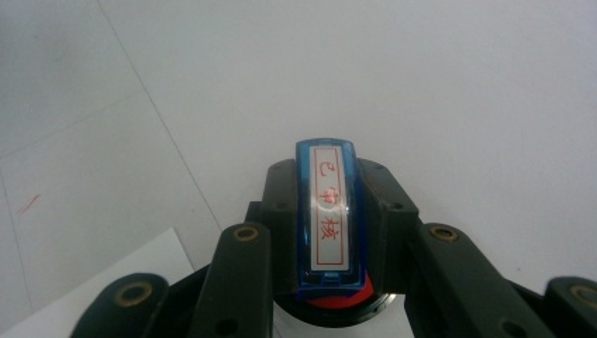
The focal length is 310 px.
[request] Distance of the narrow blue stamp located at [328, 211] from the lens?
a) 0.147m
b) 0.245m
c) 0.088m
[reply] c)
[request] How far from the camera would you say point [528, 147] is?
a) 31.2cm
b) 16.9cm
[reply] b)
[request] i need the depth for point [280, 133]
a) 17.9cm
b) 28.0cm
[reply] a)
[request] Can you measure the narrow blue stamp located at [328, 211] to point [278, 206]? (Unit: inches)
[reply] 0.7in
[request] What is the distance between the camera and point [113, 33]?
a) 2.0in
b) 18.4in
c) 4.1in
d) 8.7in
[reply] d)
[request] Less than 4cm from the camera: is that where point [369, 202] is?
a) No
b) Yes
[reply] a)
